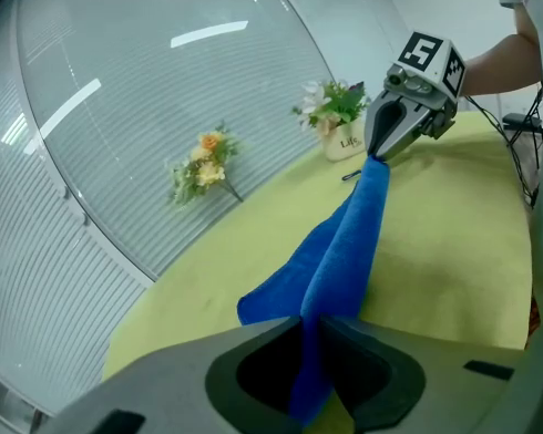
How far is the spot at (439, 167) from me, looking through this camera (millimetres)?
Roughly 162 millimetres.
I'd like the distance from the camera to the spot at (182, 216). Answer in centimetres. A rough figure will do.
About 50 centimetres.
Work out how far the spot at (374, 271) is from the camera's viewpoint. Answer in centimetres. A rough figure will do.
Somewhere near 12 centimetres.
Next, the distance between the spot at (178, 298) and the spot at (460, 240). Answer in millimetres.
~405 millimetres
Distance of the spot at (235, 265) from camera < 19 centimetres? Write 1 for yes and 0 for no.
0
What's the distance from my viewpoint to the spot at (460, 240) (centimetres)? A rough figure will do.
That's 8 centimetres.
